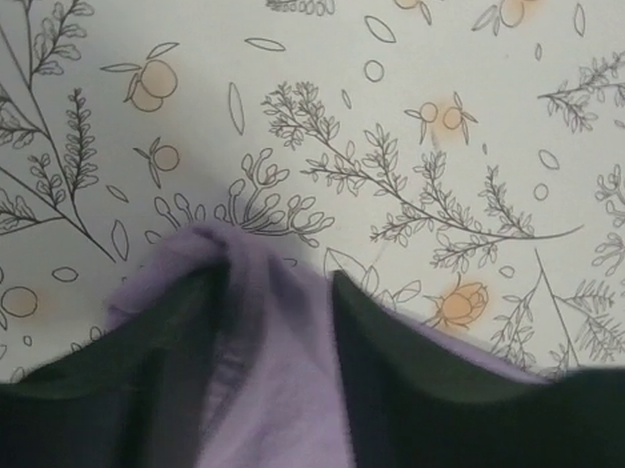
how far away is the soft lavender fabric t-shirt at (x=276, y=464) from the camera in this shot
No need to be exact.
approximately 169 mm
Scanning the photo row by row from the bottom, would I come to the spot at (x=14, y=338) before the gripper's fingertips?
yes
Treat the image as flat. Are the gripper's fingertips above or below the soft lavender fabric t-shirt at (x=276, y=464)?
above
